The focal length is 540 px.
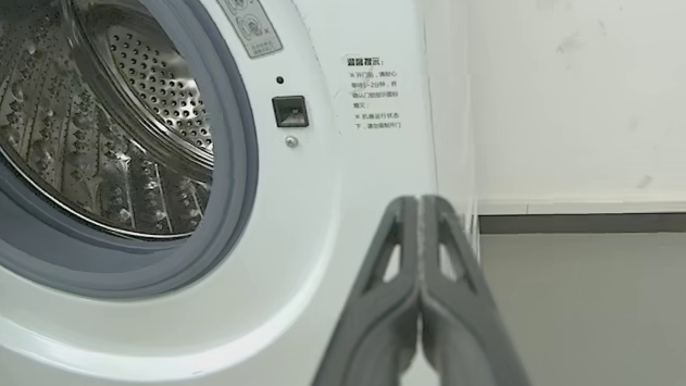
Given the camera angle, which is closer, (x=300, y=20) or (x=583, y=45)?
(x=300, y=20)

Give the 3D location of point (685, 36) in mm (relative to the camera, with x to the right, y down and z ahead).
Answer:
(530, -244, 774)

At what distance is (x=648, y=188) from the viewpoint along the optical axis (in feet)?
2.95

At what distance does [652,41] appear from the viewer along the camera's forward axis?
0.79 metres

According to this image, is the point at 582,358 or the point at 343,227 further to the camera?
the point at 582,358

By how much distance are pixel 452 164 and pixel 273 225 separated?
0.499 feet

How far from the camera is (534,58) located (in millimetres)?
859

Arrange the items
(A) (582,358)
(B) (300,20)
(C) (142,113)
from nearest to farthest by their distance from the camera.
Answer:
(B) (300,20) < (A) (582,358) < (C) (142,113)

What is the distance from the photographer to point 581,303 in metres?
0.82

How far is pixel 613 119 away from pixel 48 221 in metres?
0.82

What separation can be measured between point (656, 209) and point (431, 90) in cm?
76.5

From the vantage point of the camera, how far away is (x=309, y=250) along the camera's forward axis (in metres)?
0.43

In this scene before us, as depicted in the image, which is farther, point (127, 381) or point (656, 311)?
point (656, 311)

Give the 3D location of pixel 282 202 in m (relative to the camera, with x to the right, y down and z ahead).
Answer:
(-0.046, 0.007, 0.421)

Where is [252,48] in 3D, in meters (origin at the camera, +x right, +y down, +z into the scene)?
(-0.059, -0.096, 0.365)

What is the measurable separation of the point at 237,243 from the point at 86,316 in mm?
198

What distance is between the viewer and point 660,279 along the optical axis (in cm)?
83.3

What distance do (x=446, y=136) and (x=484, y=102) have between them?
0.56m

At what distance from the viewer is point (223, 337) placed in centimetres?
50.8

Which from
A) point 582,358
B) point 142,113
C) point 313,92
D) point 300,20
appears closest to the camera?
point 300,20

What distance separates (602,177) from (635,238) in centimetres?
13.4

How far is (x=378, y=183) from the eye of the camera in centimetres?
36.7

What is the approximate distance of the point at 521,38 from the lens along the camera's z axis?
850 millimetres
